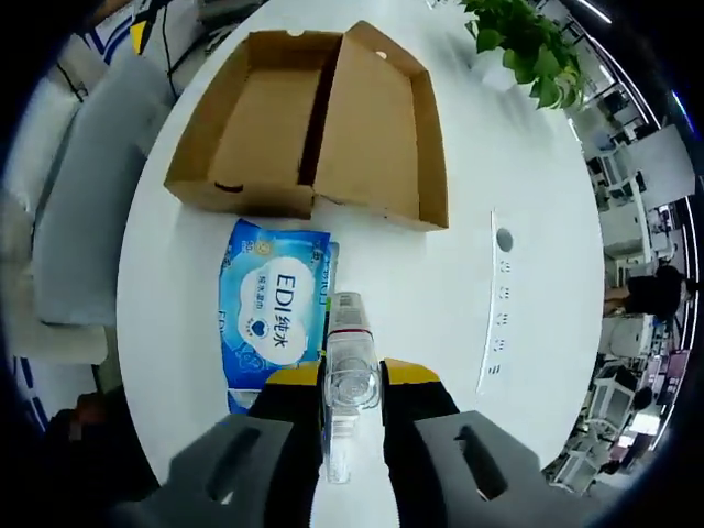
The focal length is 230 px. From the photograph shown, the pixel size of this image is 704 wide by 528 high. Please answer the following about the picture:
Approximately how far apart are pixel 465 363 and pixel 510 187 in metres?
0.317

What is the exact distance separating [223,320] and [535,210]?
54.0 cm

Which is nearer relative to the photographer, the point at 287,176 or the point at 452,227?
the point at 287,176

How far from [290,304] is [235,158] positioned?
20.6cm

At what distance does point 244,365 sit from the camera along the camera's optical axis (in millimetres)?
205

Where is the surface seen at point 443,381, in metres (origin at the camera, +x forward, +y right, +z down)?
(0.276, 0.128, 0.171)

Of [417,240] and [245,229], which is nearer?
[245,229]

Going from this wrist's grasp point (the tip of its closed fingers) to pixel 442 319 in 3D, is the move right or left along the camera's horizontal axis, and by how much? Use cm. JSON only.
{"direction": "right", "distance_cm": 10.8}

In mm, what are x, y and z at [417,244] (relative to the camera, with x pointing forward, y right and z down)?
(290, 83, -19)

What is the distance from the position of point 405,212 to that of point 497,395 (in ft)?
1.128

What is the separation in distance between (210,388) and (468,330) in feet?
1.177

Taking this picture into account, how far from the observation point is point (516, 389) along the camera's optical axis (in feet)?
0.975

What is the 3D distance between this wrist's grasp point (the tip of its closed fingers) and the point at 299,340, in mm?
113

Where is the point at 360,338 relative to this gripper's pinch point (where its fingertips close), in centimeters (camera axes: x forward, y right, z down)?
(0.6, -0.7, -0.8)

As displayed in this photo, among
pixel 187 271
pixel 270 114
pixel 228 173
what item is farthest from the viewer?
pixel 270 114

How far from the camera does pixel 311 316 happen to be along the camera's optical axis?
0.220 meters

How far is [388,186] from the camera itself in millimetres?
252

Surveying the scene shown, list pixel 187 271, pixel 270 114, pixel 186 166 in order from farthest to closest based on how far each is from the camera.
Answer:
pixel 270 114, pixel 187 271, pixel 186 166

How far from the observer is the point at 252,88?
275 millimetres

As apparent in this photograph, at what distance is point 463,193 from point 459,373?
26.9 centimetres

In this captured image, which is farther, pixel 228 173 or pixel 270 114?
pixel 270 114

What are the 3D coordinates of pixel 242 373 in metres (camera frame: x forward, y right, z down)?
(0.203, -0.116, 0.120)

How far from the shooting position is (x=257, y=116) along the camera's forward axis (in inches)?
10.72

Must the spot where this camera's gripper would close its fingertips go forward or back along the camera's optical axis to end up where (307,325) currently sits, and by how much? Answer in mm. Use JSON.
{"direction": "forward", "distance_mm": 91}

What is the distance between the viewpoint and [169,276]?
0.230 meters

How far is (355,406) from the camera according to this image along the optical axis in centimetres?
9.9

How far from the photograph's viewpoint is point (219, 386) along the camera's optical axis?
22.5 centimetres
